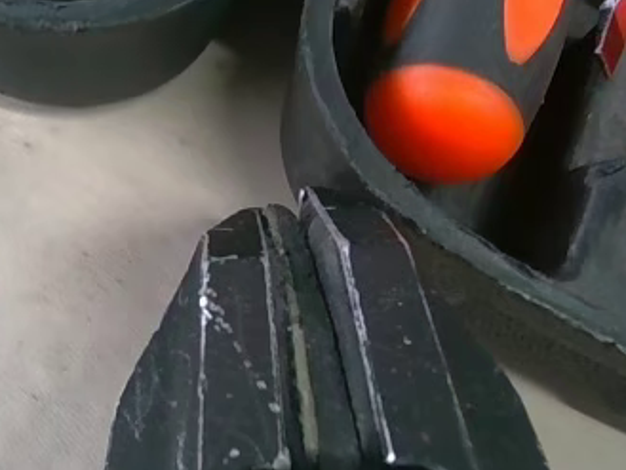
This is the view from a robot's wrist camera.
1. Camera distance of the surface at (366, 200)? Report lengths in millimetres. A rough figure will do. Return JSON.
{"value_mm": 94}
2. Of the surface at (402, 314) and the surface at (508, 88), which sits deeper in the scene? Return JSON.
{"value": "surface at (508, 88)"}
3. Estimate depth: the surface at (493, 65). Report lengths in millimetres. A rough figure will do. Return JSON.
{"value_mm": 102}
4. The surface at (257, 370) and the surface at (558, 417): which of them is farther from the lens? Return JSON.
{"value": "surface at (558, 417)"}
